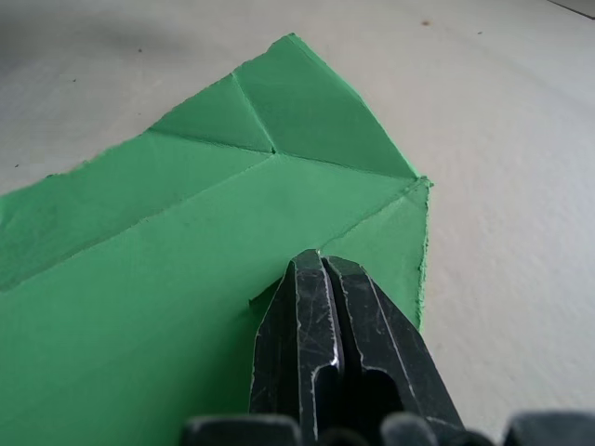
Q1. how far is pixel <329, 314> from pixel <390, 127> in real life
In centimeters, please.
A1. 8.9 centimeters

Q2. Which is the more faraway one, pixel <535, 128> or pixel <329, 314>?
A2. pixel <535, 128>

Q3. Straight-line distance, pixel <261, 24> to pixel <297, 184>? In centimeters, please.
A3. 9.3 centimeters

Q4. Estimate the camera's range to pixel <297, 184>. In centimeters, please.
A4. 12.1 centimeters

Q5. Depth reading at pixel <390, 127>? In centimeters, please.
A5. 13.3 centimeters

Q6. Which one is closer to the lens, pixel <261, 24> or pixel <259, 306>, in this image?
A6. pixel <259, 306>

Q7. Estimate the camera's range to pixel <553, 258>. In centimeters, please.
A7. 10.4 centimeters

